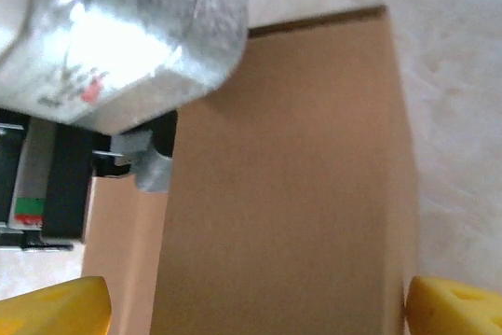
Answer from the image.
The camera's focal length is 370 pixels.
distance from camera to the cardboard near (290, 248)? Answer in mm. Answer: 75 mm
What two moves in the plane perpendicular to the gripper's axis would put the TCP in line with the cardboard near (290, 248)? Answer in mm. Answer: 6 mm to the right, 23 mm up
